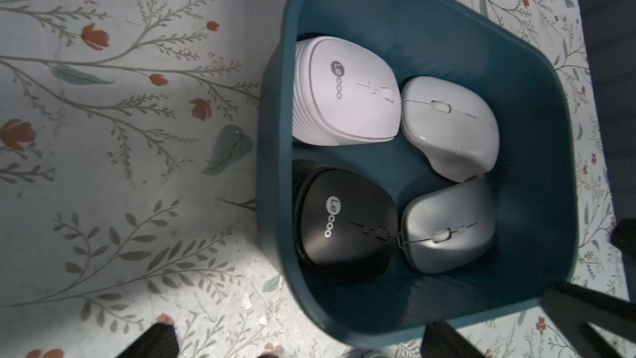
Relative to the jaws, the side-to-side position of the box at <530, 115> is 18.9 cm to the right.
Counting only the direction the gripper points, the box at <530, 115> is ahead of the jaw tips by 15.3 cm.
The up/down move of the end effector in its own frame that lines it up with the box at <530, 115> is 3.4 cm up.
